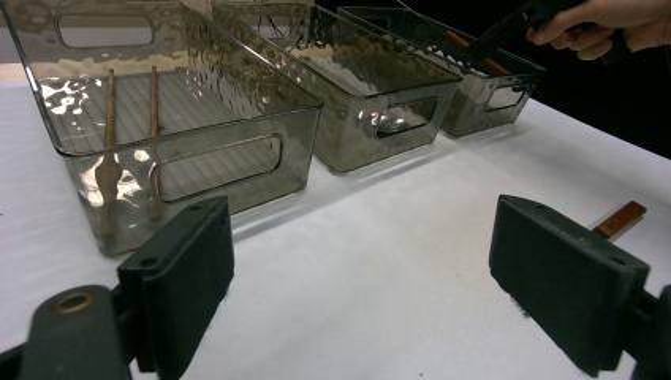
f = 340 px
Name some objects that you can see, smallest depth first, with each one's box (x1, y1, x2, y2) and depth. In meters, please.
- brown wooden stick: [95, 68, 122, 238], 0.169 m
- brown wooden stick: [146, 66, 163, 220], 0.198 m
- clear gray plastic bin: [212, 2, 461, 173], 0.275 m
- clear gray plastic bin: [2, 0, 323, 255], 0.317 m
- brown wooden stick: [592, 201, 647, 239], 0.337 m
- brown wooden chopstick: [150, 66, 158, 138], 0.353 m
- clear gray plastic bin: [337, 6, 544, 138], 0.395 m

